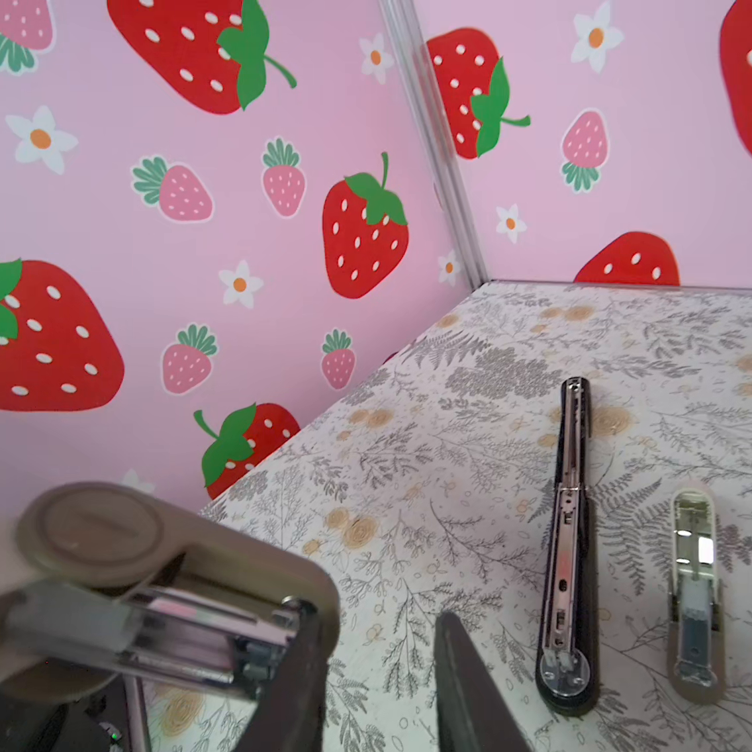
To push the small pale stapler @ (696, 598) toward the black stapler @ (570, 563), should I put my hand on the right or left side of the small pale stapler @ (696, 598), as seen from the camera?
Right.
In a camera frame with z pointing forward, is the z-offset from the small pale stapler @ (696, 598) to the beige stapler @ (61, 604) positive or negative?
Negative.
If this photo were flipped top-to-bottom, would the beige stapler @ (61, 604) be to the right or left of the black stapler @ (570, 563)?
Left.
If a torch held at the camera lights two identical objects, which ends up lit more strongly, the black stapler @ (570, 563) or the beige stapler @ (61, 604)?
The beige stapler.
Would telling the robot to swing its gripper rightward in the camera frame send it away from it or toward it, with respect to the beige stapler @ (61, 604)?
Away from it.
